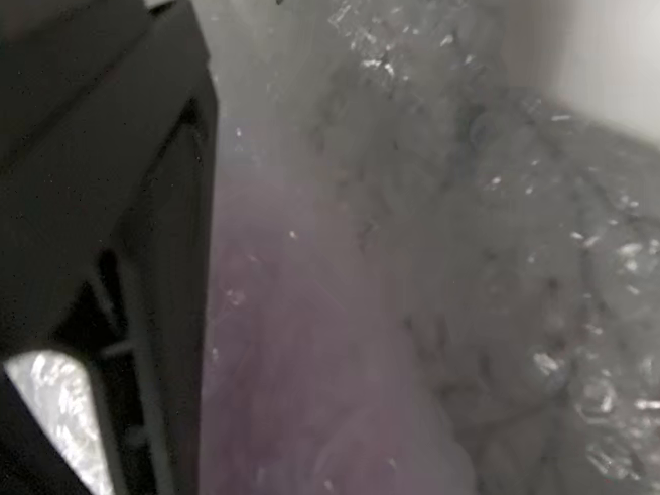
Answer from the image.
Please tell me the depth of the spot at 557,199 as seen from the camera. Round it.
0.15 m
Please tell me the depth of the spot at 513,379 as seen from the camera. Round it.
0.15 m
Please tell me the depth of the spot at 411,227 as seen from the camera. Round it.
0.17 m
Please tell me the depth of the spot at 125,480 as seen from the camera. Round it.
0.10 m
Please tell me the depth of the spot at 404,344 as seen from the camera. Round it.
0.16 m
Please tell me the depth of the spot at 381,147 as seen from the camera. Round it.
0.18 m
